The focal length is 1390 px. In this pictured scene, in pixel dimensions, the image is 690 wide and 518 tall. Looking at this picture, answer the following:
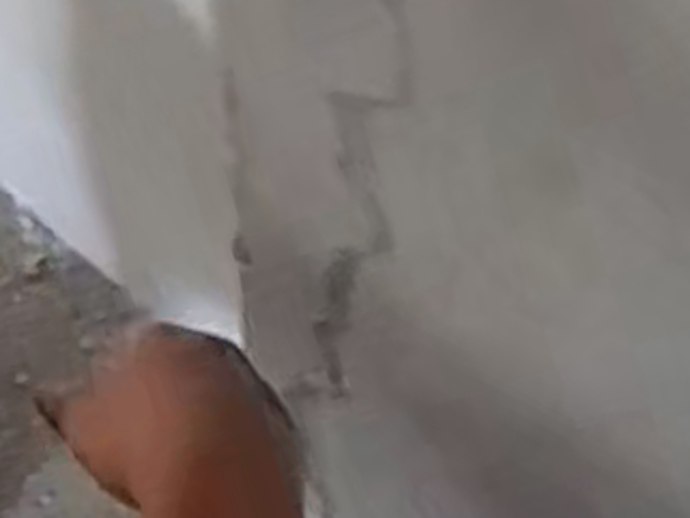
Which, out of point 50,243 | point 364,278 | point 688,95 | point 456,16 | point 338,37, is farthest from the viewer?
point 50,243

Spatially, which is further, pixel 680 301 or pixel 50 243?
pixel 50 243

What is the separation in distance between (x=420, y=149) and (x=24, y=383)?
2.304 ft

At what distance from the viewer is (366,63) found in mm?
469

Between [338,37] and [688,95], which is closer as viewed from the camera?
[688,95]

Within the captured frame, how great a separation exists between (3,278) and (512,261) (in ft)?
2.42

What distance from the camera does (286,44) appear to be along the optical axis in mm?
491

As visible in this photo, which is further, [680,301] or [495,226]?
[495,226]

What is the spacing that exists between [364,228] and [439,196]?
76 mm

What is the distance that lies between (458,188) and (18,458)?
0.70m

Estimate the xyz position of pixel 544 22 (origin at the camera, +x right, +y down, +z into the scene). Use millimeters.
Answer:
(54, -64, 388)

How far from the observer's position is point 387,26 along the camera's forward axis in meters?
0.44

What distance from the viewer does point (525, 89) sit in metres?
0.42

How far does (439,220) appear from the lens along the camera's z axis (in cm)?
51.5

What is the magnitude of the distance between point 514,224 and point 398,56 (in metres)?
0.07

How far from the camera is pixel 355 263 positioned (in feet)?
1.96

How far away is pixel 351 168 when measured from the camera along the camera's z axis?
0.53 m

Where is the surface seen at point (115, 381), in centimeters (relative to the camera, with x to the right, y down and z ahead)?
(-8.8, 4.7, 52.8)

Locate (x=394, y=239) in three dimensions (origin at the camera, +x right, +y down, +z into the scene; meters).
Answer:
(0.019, -0.007, 0.557)

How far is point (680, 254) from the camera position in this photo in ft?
1.36

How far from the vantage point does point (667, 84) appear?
1.211 ft

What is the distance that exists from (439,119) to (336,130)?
60 millimetres

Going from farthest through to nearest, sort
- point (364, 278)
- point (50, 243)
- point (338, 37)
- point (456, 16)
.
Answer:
point (50, 243) > point (364, 278) > point (338, 37) > point (456, 16)
